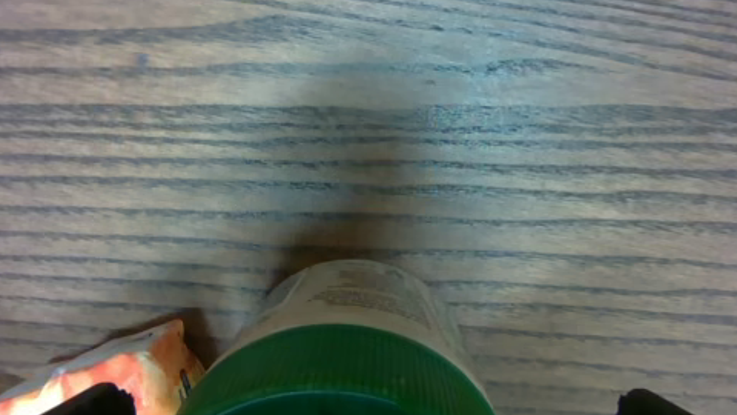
[request] What depth does the camera see pixel 360,232 at? No need to be exact.
[reply] 15 cm
[request] What depth does the camera see pixel 674,165 at? No need to be exact.
[reply] 15 cm
[request] What depth does the camera see pixel 611,217 at? No need to be exact.
[reply] 15 cm
[request] What depth does the camera see pixel 565,137 at? No need to be exact.
[reply] 15 cm
